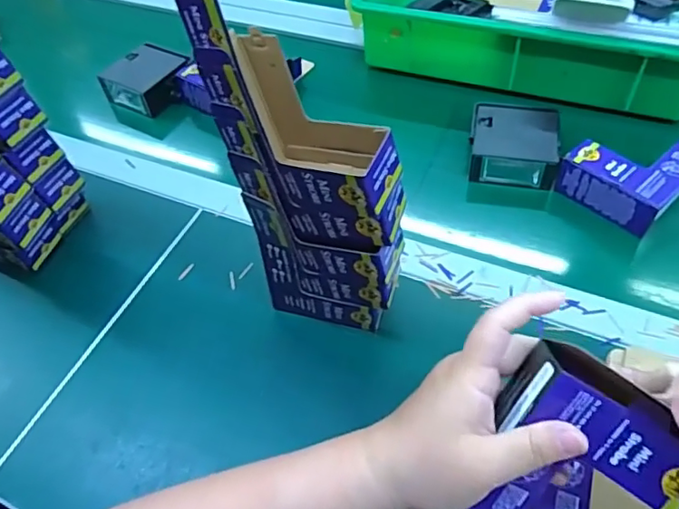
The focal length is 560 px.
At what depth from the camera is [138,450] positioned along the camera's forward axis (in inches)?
17.44

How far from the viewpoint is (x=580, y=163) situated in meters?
0.540

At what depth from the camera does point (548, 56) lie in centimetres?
60.6

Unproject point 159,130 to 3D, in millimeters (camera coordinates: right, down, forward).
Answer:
(-239, -167, 729)

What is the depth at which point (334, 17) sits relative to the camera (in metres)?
0.724

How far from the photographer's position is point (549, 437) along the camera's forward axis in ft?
0.962

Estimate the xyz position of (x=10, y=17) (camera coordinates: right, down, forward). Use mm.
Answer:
(-637, -462, 1044)

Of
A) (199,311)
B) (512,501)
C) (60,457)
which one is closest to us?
(512,501)

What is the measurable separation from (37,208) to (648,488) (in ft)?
1.696

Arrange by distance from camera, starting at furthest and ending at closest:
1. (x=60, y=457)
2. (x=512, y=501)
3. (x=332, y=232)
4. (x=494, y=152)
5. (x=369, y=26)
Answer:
1. (x=369, y=26)
2. (x=494, y=152)
3. (x=60, y=457)
4. (x=332, y=232)
5. (x=512, y=501)

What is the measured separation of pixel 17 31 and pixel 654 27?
108.9 cm

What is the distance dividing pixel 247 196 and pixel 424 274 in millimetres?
201

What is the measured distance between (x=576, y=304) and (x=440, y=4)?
18.16 inches

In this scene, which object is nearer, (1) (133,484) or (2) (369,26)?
(1) (133,484)

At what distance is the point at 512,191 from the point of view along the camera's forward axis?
0.599 metres

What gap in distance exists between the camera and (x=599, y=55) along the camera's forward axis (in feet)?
1.906

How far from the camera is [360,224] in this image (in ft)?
1.235

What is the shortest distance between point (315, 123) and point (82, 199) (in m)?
0.332

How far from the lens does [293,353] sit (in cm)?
50.2

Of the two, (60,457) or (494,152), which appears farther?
(494,152)

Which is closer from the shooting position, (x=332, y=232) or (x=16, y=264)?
(x=332, y=232)

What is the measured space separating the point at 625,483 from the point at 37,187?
0.508 metres

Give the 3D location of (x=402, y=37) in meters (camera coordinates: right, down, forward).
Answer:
(0.076, -0.267, 0.661)
